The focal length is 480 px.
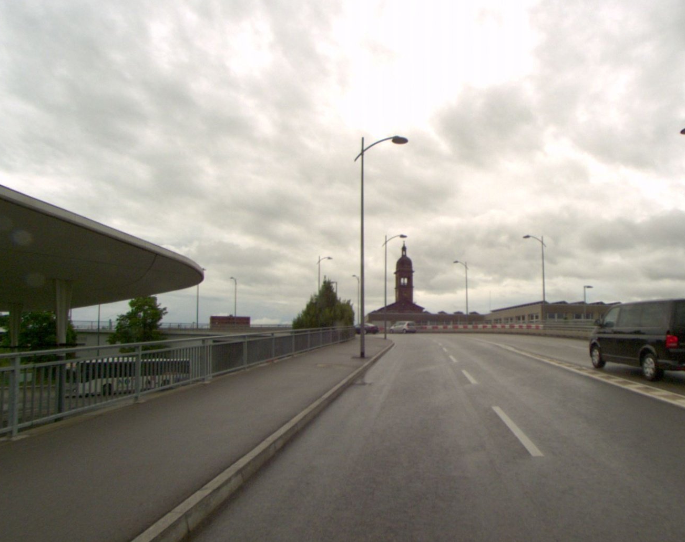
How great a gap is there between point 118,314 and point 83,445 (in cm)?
5982

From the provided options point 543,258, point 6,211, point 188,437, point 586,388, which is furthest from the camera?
point 543,258

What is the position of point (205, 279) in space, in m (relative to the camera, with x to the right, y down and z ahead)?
(-6.70, 0.55, 25.99)

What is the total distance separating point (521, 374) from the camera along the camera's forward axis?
12.4 m

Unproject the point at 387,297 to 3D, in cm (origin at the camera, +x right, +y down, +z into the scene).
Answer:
(399, 219, 3912)

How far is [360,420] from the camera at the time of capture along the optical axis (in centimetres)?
793

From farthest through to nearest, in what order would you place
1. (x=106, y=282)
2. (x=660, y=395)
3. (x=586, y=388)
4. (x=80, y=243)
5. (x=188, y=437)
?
(x=106, y=282) > (x=80, y=243) > (x=586, y=388) > (x=660, y=395) > (x=188, y=437)

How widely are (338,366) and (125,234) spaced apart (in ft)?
27.3

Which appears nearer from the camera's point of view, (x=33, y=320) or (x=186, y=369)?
(x=186, y=369)

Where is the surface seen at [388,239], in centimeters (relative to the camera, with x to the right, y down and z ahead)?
(409, -249, 3993)

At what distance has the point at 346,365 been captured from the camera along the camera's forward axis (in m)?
16.0

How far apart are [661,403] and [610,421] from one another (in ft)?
5.82

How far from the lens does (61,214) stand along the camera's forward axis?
48.4 feet

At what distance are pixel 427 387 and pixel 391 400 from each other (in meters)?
1.80

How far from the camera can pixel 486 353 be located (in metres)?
19.9

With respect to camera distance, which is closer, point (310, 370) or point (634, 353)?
point (634, 353)

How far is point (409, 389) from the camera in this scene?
443 inches

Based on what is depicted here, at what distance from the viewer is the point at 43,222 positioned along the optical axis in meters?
14.5

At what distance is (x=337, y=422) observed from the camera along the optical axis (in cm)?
788

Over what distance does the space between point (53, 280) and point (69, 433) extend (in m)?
16.8

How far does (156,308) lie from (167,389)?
55.2 meters

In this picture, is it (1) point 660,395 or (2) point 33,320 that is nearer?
(1) point 660,395

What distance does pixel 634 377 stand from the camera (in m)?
11.4
